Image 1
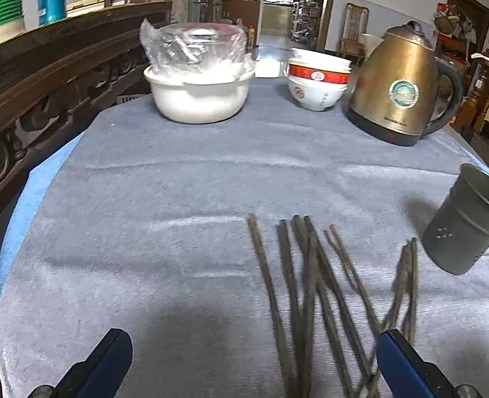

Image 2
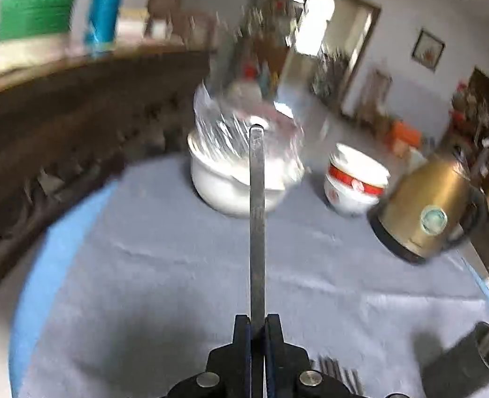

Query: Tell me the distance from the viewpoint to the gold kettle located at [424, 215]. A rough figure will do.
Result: around 427 mm
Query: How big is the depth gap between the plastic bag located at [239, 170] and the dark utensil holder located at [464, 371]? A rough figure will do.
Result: around 164 mm
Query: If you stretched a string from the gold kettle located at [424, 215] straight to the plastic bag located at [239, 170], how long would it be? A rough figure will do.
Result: around 325 mm
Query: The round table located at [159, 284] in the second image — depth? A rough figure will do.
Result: around 290 mm
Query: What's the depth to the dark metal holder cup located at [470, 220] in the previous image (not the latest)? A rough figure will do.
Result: around 230 mm
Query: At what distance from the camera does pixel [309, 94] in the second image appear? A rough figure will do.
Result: around 4645 mm
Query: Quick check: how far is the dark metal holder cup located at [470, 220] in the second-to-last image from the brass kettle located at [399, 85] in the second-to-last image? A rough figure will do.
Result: around 299 mm
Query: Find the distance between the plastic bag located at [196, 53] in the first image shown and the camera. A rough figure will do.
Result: around 387 mm
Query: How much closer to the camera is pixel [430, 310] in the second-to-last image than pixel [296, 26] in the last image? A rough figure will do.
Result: 3647 mm
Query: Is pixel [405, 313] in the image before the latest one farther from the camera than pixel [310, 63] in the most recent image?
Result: no
